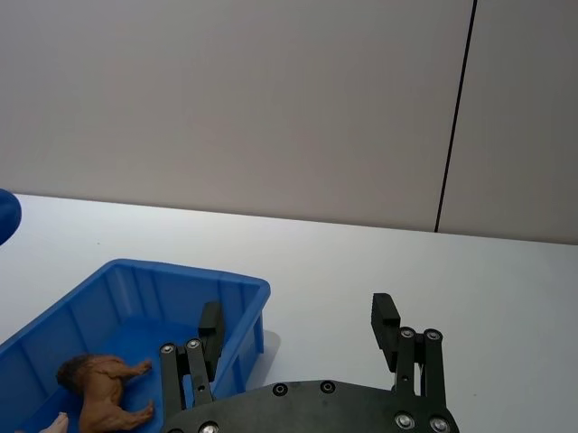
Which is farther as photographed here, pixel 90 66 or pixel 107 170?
pixel 107 170

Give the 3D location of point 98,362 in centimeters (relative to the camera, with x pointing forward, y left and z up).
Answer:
(29.5, 15.8, -12.2)

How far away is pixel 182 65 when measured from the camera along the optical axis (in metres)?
0.538

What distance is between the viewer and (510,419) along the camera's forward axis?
0.282 m

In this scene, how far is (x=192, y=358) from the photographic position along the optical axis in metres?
0.142

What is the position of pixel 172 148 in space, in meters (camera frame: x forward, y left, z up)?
(0.606, 0.196, 0.117)

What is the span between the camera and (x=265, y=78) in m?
0.518

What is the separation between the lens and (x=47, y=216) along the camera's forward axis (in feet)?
2.045

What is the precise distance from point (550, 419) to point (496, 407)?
0.038 meters

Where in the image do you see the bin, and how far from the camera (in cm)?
(230, 299), 34.5 cm

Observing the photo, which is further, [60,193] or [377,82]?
[60,193]

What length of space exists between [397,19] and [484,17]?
9.9 centimetres

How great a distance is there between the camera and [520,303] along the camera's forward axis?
1.312 feet

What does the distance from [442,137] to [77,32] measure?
1.879 ft

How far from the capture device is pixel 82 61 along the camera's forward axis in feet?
1.869

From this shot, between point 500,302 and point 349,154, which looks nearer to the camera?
point 500,302

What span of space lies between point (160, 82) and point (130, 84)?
0.054 m

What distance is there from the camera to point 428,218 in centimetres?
54.4
